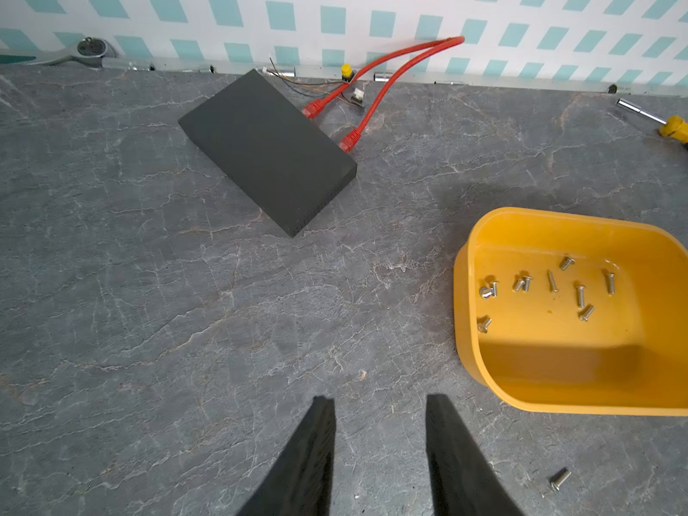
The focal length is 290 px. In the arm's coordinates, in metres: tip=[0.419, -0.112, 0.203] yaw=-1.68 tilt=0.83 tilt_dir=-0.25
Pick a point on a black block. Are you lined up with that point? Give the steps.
Black block: pixel (267, 147)
Where the gripper would land, going straight down: (345, 381)
Gap right in the image ≈ -0.088 m
Gap up in the image ≈ 0.210 m
Image right, in the arm's axes = (cos(yaw), sin(yaw)) = (cos(-1.68), sin(-1.68)) = (-0.109, -0.994)
Image up, in the arm's axes = (-sin(yaw), cos(yaw)) = (0.994, -0.109)
Move = gap right × image right + gap up × image up = -0.088 × (-0.109, -0.994) + 0.210 × (0.994, -0.109) = (0.218, 0.065) m
New position = tip + move = (0.419, -0.112) + (0.218, 0.065) = (0.637, -0.047) m
Distance to move = √(0.218² + 0.065²) = 0.227 m
Lined up (within 0.02 m)? 0.227 ≥ 0.02, so no
